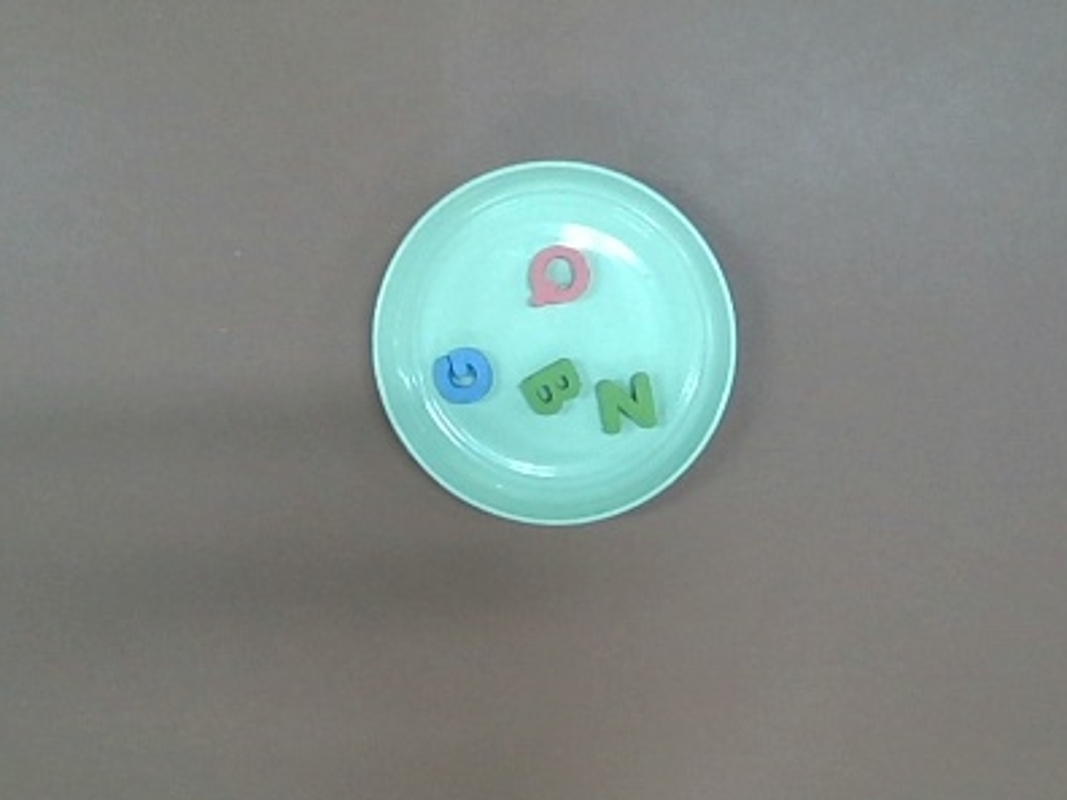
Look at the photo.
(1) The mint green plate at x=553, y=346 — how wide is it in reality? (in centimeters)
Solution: 19.7cm
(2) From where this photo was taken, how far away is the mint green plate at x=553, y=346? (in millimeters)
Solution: 589mm
